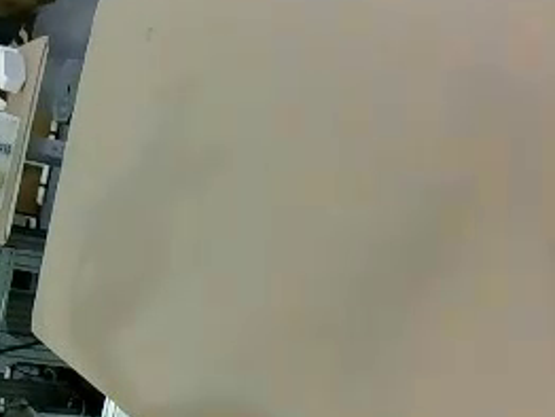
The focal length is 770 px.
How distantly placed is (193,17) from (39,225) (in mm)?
1402

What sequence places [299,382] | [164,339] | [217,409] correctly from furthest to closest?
[164,339] → [217,409] → [299,382]

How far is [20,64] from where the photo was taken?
2.154m

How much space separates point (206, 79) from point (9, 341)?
58.81 inches

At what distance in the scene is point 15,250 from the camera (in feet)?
6.854

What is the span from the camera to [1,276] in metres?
2.090

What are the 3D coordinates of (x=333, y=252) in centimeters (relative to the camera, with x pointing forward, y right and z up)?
(65.9, 4.9, -3.8)

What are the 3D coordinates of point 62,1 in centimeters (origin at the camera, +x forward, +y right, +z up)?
(472.4, -135.6, 136.4)

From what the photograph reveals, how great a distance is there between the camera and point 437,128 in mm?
587

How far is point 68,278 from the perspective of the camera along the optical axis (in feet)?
3.744

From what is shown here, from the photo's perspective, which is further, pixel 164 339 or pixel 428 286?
pixel 164 339

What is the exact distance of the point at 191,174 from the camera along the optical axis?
0.891 metres

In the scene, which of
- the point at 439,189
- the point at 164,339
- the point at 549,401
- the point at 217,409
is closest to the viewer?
the point at 549,401

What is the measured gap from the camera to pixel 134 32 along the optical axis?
1.110 metres

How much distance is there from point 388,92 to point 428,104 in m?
0.050

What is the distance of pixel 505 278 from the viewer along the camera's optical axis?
509 millimetres

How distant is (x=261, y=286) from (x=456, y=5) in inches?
12.56

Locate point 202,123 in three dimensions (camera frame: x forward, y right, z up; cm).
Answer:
(88.9, -8.6, 9.9)

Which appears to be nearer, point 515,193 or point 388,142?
point 515,193

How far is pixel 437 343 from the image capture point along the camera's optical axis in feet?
1.785

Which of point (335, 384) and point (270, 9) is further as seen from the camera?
point (270, 9)

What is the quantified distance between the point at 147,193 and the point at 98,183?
0.172 m

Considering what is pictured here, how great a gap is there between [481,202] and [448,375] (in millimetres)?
124
